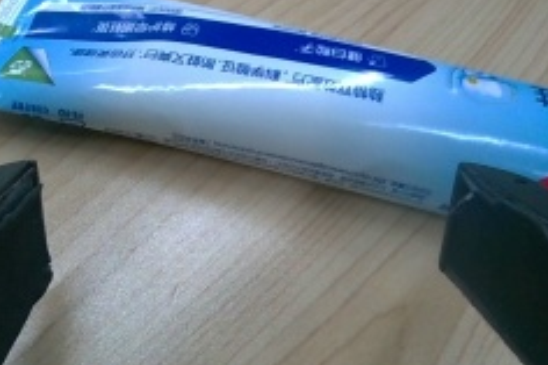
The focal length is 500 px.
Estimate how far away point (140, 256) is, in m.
0.124
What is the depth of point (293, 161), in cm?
12.5
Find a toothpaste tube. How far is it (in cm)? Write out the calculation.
Pixel: (91, 54)
Opposite edges: (310, 178), (342, 39)
Apparent size = √((342 - 310)² + (178 - 39)²) = 143 px
Real size ≈ 3.5 cm
Depth = focal length × real size / apparent size = 500 × 3.5 / 143 = 12.2 cm
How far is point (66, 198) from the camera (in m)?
0.129
